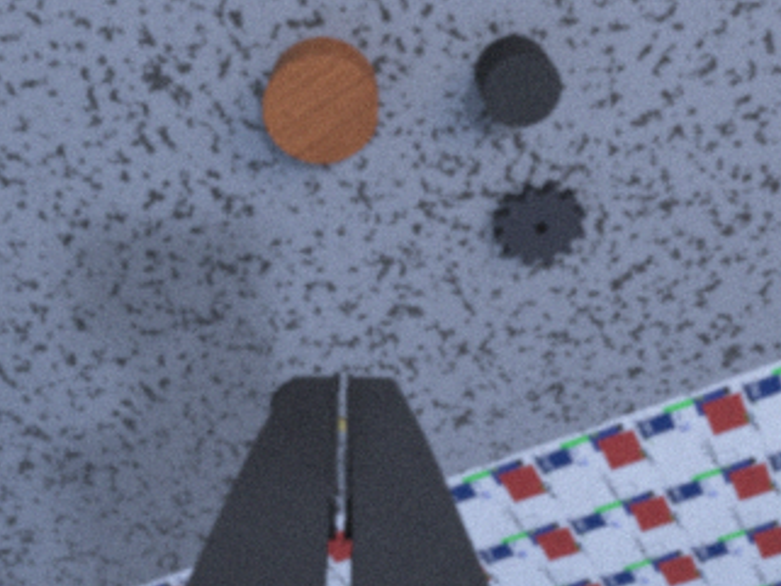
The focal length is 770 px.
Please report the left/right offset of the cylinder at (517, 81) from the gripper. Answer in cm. Maybe 6.4 centimeters right.
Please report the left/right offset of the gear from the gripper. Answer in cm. Maybe 8.7 centimeters right.
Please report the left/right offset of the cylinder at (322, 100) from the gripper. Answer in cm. Maybe 1.1 centimeters left.
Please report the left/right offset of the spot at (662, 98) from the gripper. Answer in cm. Maybe 13.1 centimeters right.
